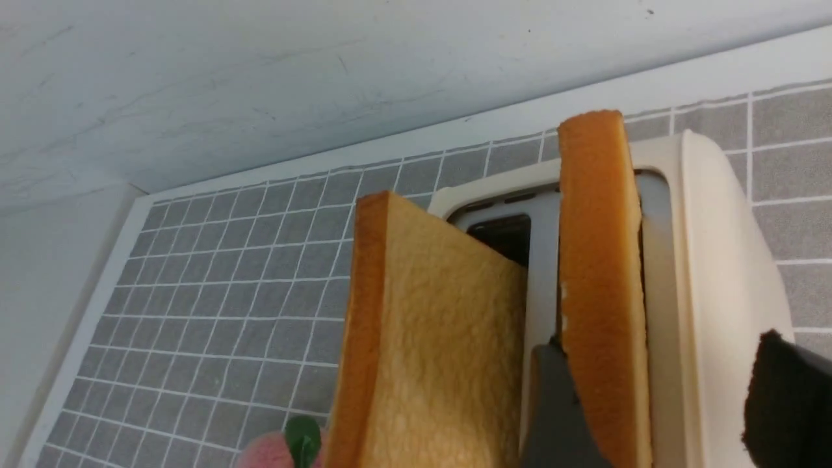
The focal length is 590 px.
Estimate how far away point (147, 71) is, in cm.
60.8
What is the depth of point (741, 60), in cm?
39.6
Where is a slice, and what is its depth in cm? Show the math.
Pixel: (602, 293)
Endpoints: (561, 292), (641, 288)
Size in the image = √((641 - 561)² + (292 - 288)²) = 80 px
Physical size ≈ 1.9 cm
Depth = focal length × physical size / size in the image = 590 × 1.9 / 80 = 14.0 cm
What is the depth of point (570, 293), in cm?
14.6
